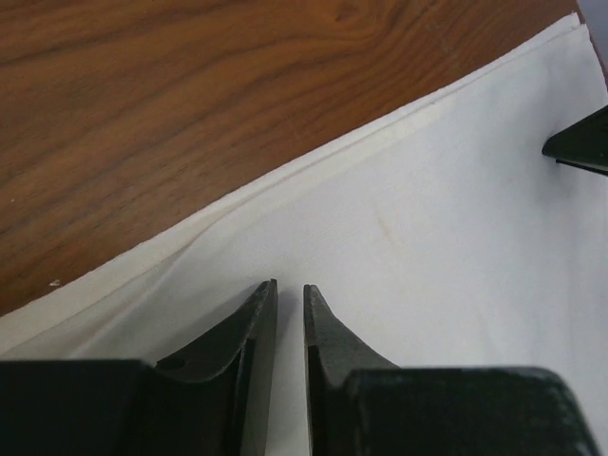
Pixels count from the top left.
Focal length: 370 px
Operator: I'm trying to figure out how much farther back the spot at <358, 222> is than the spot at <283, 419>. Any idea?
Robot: 2.8 cm.
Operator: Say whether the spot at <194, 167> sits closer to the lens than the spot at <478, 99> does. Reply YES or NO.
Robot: YES.
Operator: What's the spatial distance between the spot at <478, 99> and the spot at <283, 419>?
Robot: 21.7 cm.
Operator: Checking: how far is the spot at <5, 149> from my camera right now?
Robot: 11.9 cm.
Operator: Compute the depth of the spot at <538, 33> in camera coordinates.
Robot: 28.1 cm.
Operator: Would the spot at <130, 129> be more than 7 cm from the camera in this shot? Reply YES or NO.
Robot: YES.
